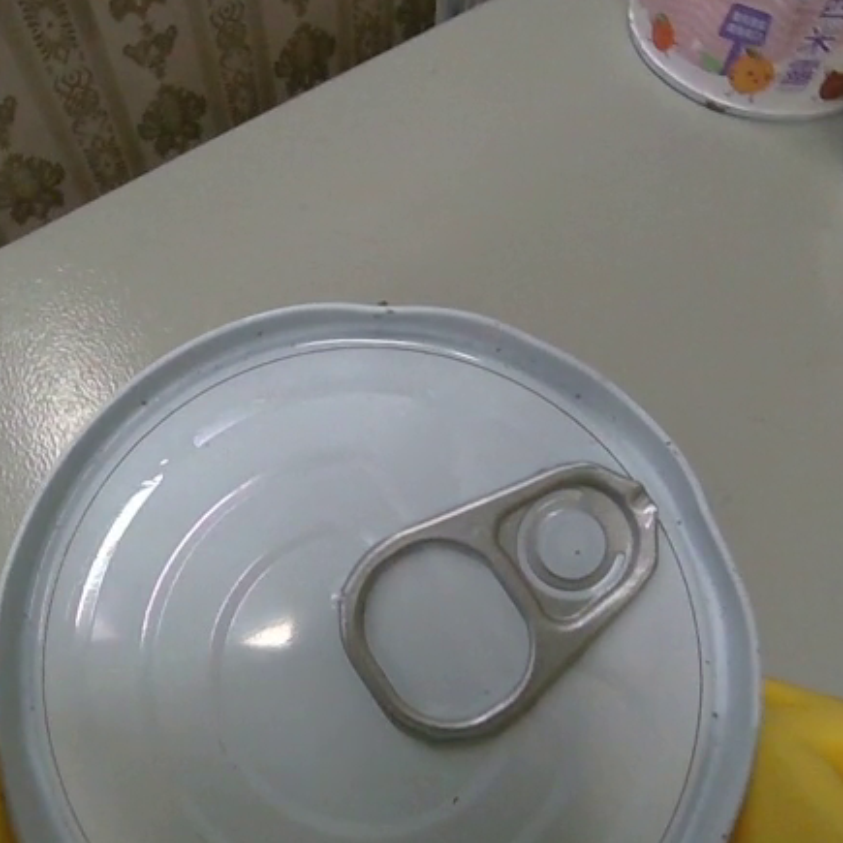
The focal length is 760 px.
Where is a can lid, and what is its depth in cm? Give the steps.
Position in the image: (374, 599)
Opposite edges: (0, 593), (741, 593)
Apparent size = 741 − 0 = 741 px
Actual size ≈ 7.4 cm
Depth = focal length × actual size / apparent size = 760 × 7.4 / 741 = 7.6 cm
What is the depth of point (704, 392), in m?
0.17
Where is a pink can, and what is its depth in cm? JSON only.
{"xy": [762, 33], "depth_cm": 18.6}
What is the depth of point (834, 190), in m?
0.19
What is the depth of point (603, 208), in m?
0.19
